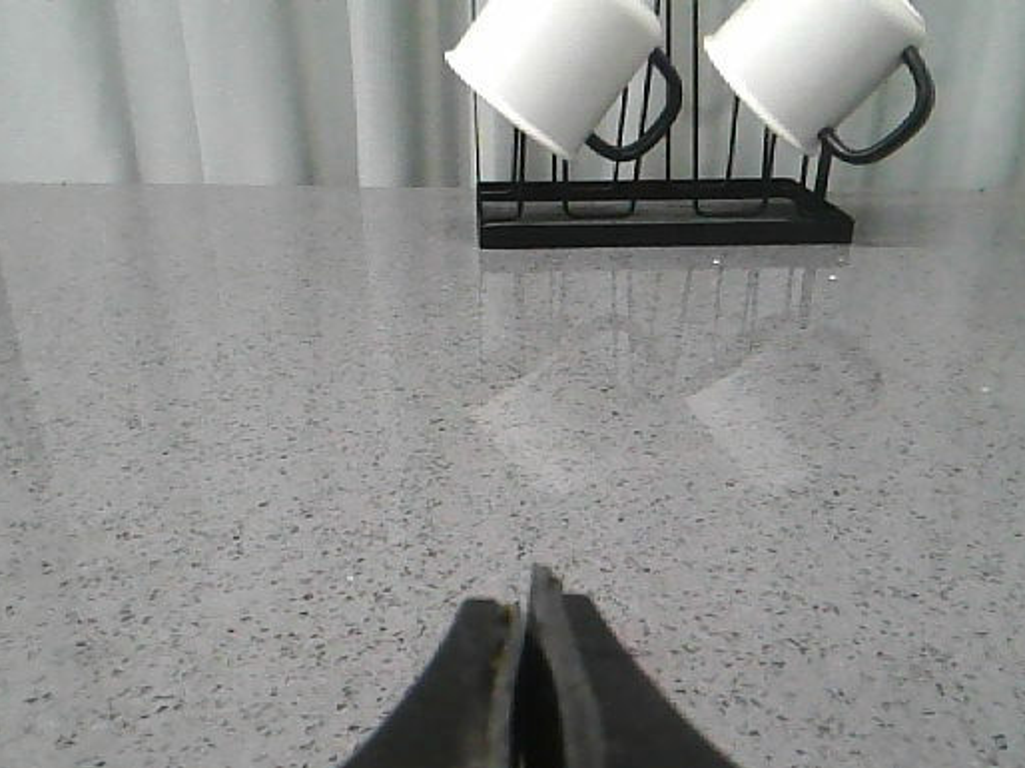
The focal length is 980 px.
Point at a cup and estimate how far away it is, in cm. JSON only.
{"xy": [802, 60], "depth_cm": 52.6}
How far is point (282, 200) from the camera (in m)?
0.704
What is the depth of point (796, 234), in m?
0.601
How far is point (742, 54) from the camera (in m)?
0.534
